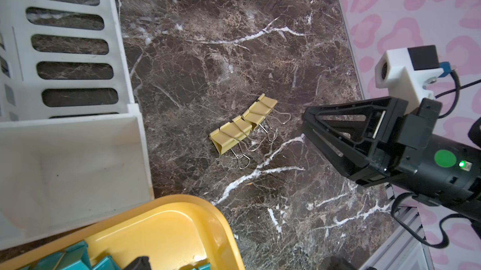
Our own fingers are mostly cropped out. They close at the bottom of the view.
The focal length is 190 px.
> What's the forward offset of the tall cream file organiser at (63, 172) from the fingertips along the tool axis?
8.4 cm.
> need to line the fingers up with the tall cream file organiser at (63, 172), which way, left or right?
Left.
